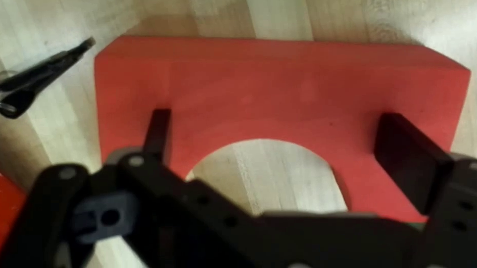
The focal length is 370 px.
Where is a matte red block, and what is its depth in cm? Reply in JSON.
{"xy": [304, 93], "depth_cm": 15.5}
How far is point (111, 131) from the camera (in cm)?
16.4
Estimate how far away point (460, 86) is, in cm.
14.9
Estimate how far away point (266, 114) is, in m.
0.159
